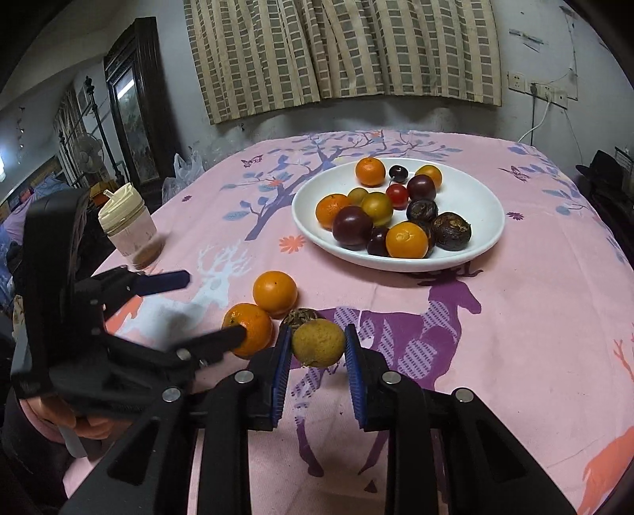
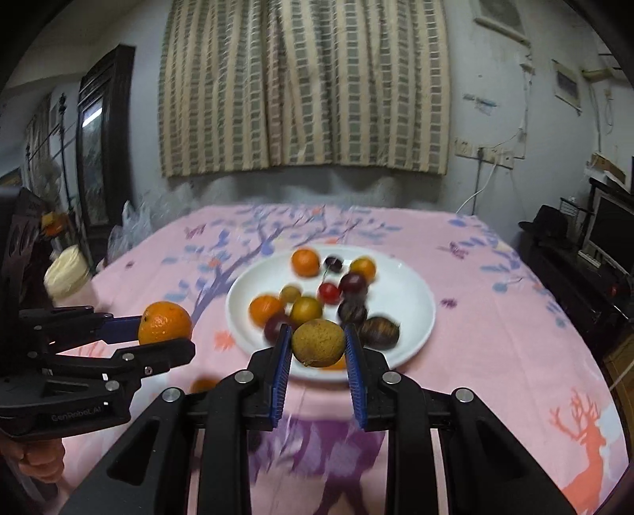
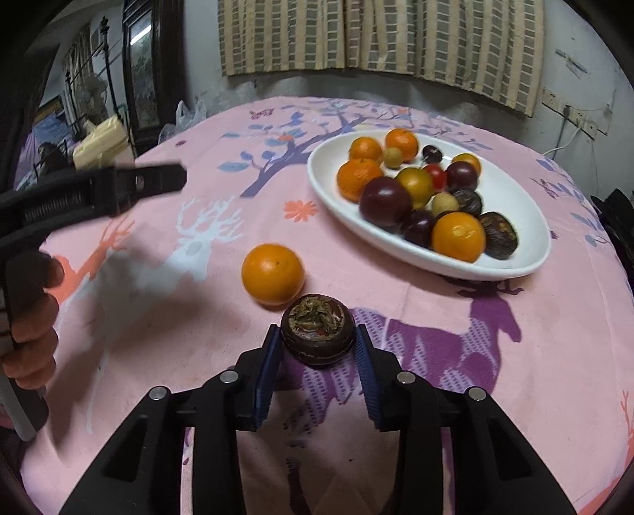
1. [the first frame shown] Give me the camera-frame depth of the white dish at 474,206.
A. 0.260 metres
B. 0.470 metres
A
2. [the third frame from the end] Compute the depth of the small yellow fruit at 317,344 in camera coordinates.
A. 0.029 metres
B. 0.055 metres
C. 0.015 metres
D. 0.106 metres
D
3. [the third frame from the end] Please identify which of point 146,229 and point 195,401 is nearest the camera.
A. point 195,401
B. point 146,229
A
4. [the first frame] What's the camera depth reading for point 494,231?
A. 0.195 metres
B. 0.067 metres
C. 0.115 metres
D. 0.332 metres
A
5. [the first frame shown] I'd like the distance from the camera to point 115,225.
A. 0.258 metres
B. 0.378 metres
A
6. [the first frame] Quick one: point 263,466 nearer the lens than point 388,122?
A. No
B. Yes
B
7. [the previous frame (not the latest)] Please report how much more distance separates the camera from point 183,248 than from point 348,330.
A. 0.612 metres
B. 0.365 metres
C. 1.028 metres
B
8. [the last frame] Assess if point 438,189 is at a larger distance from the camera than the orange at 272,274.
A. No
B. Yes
B
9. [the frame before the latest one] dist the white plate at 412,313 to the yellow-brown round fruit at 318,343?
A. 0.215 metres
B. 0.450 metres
A
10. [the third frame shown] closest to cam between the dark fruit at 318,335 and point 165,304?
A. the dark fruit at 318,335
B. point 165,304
A
